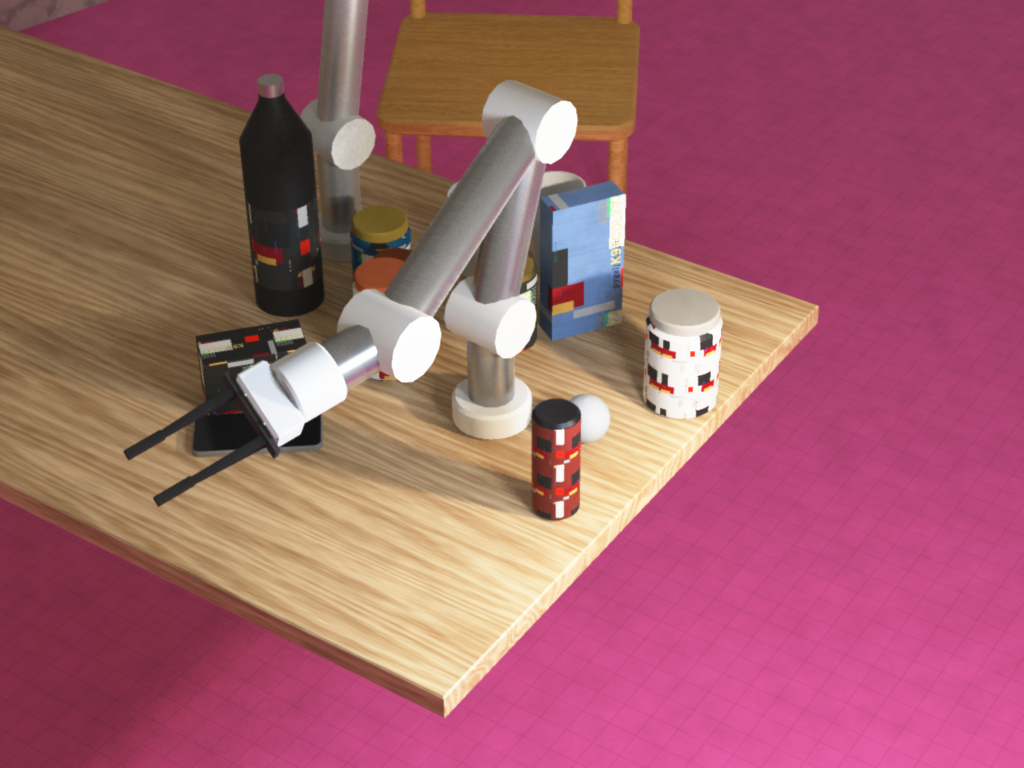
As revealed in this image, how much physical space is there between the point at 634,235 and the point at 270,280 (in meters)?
1.52

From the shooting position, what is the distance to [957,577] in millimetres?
3030

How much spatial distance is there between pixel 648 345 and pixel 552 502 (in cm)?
24.4

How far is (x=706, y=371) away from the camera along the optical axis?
2238 millimetres

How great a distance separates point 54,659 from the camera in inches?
114.18

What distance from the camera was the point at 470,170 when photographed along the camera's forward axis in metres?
2.04

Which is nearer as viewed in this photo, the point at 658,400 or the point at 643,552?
the point at 658,400

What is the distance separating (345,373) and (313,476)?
0.33 meters

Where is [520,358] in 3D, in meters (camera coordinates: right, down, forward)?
(0.010, -0.031, 2.378)

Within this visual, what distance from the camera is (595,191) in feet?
7.64

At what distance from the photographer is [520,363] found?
2369 mm

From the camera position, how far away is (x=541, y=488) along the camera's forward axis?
210.9cm

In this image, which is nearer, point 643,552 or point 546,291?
point 546,291

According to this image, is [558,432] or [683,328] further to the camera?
[683,328]

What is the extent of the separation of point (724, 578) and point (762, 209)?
110.7 cm

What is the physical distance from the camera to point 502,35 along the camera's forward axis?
11.551 feet

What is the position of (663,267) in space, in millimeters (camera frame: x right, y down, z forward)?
(198, -152, 2538)
